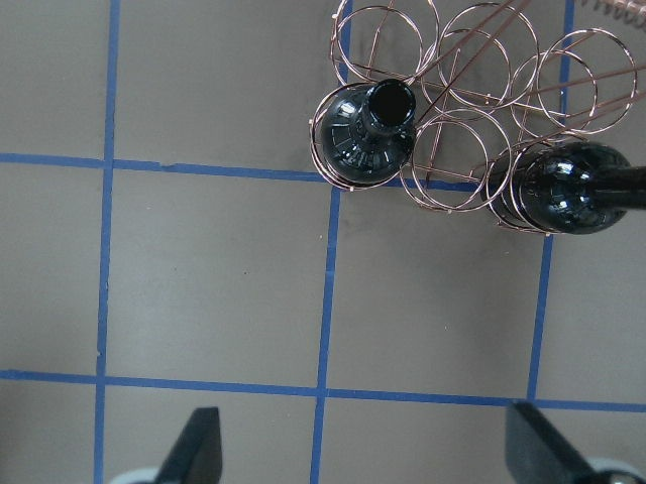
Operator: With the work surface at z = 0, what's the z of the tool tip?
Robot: 14.0 inches
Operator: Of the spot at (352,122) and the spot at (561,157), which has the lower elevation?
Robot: the spot at (561,157)
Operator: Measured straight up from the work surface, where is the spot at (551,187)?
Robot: 6.3 inches
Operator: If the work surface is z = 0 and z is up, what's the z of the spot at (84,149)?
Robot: 0.0 inches
